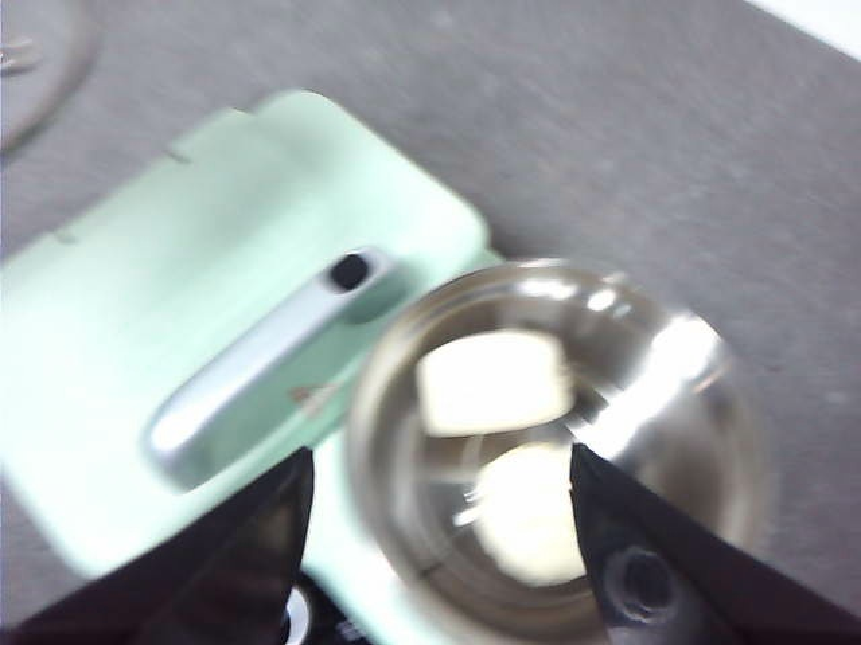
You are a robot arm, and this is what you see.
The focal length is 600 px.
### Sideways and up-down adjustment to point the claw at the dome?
right by 3.1 cm / down by 7.9 cm

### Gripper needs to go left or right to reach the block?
right

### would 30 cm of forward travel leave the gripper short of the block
no

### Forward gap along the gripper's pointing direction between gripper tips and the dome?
about 8.4 cm

